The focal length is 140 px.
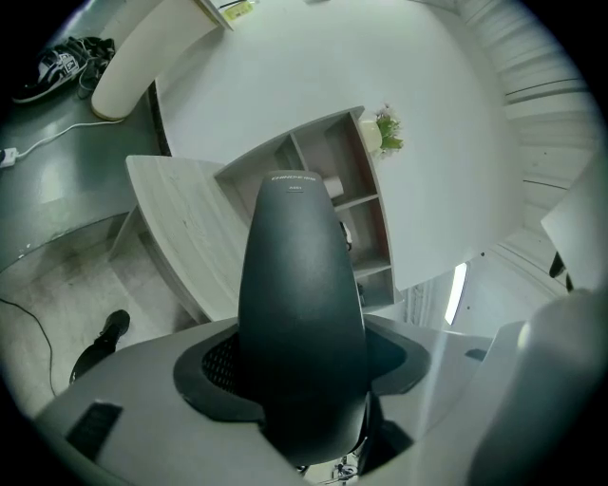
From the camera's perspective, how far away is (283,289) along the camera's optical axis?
8.1 centimetres

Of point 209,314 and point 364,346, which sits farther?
point 209,314

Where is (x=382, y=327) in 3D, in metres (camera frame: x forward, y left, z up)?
(0.074, -0.047, -0.051)

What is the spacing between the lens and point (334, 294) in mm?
82

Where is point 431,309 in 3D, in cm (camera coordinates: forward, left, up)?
(239.7, -282.3, -148.5)

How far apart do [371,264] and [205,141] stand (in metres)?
1.03

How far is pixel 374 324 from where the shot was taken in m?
0.08

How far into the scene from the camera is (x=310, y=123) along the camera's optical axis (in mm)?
392

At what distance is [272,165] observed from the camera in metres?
0.58

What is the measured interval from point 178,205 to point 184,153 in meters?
0.57

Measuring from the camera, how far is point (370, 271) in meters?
0.59

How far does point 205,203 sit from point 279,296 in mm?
480

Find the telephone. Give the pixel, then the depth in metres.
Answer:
[302,312], 0.075 metres

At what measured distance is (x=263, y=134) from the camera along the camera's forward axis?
21.37 inches

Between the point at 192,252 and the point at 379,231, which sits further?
the point at 379,231

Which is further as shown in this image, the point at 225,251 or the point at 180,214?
the point at 225,251

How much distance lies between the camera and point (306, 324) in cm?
7.2

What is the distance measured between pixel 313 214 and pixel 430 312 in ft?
13.16
